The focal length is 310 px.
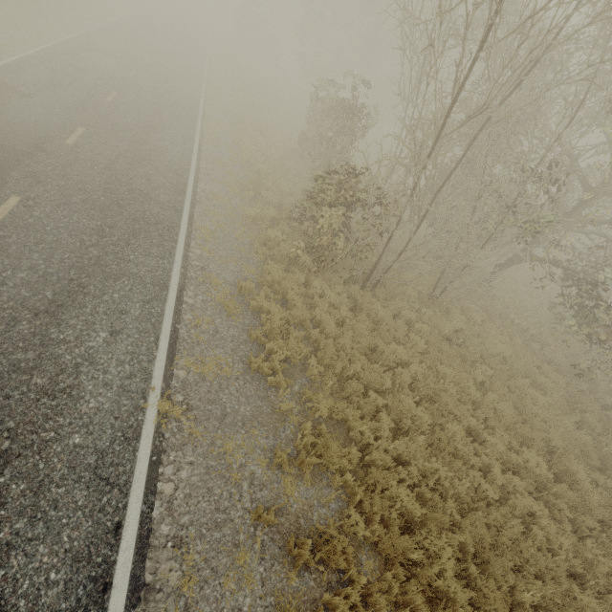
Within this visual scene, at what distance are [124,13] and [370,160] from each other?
2663 cm

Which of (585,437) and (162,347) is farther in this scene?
(585,437)

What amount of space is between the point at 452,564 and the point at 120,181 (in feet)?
39.8

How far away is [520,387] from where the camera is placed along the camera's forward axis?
33.0 feet

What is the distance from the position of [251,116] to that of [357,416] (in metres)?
20.5

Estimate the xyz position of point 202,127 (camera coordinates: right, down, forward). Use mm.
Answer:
(-5263, -9047, 15523)

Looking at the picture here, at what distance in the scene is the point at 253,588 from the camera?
422 cm

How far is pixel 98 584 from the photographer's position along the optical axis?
3588 mm

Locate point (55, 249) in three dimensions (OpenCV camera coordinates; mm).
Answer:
(-5369, -1222, 6570)

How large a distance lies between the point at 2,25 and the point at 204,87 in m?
9.90

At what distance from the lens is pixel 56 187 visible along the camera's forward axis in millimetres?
7914

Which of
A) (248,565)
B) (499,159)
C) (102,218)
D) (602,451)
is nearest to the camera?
(248,565)

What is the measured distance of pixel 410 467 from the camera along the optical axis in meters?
6.46

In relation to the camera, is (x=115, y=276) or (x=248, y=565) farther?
(x=115, y=276)

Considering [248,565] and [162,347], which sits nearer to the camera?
[248,565]

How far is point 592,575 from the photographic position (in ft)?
20.4

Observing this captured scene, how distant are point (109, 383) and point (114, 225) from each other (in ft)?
15.1

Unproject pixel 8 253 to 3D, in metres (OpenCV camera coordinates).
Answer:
(-5.87, -1.03, 6.04)

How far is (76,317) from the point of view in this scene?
5.70 meters

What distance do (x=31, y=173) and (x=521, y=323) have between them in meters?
17.7

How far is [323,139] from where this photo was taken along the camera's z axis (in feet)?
50.1

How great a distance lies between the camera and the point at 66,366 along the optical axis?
199 inches

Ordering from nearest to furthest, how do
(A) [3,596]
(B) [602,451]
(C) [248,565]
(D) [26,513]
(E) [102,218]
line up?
(A) [3,596], (D) [26,513], (C) [248,565], (E) [102,218], (B) [602,451]
